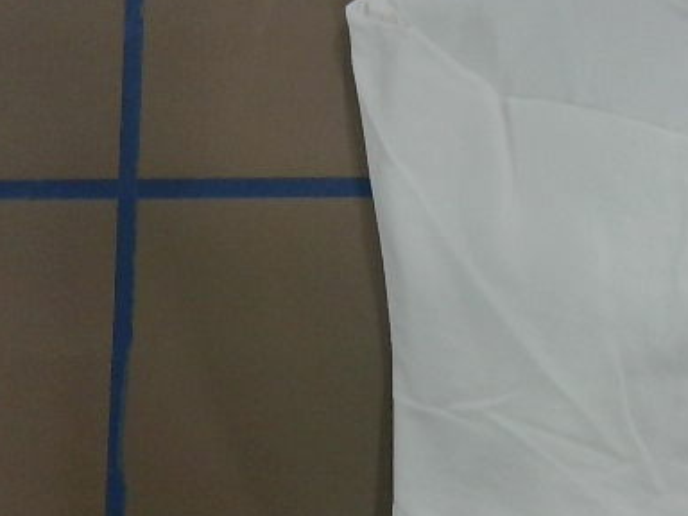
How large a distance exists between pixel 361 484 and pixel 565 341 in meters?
0.119

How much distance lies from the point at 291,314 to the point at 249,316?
2.0cm

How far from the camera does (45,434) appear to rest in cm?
41.8

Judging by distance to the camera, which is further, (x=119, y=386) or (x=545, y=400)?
(x=119, y=386)

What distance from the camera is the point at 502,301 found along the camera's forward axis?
391 mm

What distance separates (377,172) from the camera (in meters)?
0.408

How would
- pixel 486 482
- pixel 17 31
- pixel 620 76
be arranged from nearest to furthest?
pixel 486 482 < pixel 620 76 < pixel 17 31

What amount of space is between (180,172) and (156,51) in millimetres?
65

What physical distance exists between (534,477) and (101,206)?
0.250 metres

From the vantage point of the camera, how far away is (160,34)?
0.437 metres

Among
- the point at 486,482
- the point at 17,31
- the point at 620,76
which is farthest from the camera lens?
the point at 17,31

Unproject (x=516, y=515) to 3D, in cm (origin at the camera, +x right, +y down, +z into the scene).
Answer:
(7.9, 11.8, 37.7)

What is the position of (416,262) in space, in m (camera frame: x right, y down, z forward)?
(0.035, 0.002, 0.398)

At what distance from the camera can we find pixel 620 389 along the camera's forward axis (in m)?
0.381

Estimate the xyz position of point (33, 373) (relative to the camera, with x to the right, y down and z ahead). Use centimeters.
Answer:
(-15.2, 5.7, 42.2)

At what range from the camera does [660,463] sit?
377 mm

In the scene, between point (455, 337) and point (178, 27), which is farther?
point (178, 27)

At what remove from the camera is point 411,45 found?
42.0cm

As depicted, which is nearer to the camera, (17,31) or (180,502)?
(180,502)

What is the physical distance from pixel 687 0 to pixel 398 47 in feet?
0.486

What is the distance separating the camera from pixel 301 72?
1.403 feet

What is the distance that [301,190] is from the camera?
41.9cm

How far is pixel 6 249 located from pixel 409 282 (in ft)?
0.664
